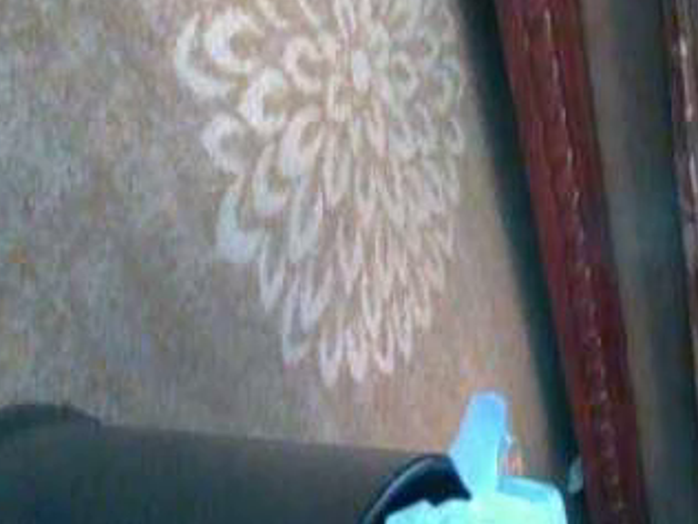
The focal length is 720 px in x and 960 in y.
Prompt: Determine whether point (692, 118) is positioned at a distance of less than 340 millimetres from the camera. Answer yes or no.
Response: No

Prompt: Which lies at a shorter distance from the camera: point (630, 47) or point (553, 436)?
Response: Point (630, 47)

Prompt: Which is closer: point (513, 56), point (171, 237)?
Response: Point (171, 237)

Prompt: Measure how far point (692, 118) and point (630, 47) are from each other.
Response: About 106 millimetres

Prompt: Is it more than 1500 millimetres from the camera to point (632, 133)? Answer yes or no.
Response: No

